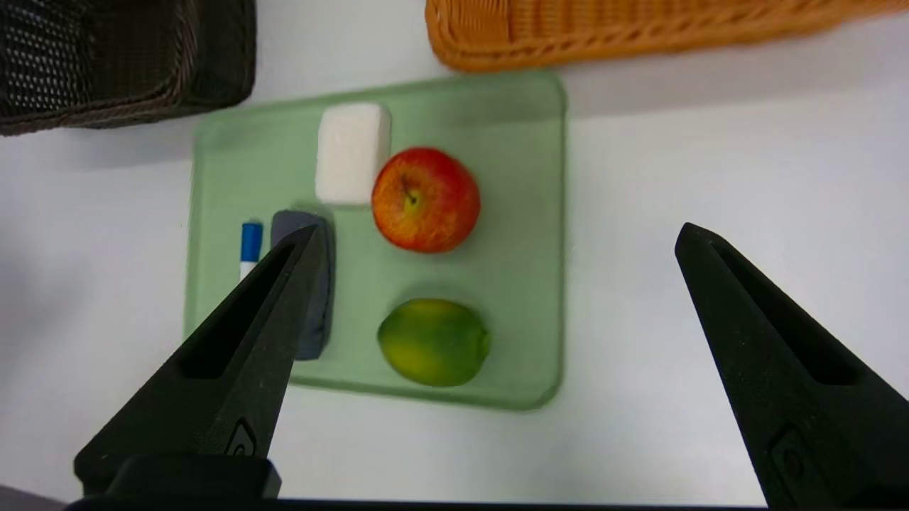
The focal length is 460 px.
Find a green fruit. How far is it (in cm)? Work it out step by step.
Position in the image: (434, 336)
Endpoints: (379, 328), (485, 355)
Size in the image = √((485 - 379)² + (355 - 328)²) = 109 px
Real size ≈ 8.0 cm
Depth = focal length × real size / size in the image = 460 × 8.0 / 109 = 33.8 cm
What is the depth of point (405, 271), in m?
0.39
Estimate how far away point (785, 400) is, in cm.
7.4
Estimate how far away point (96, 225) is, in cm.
53.8
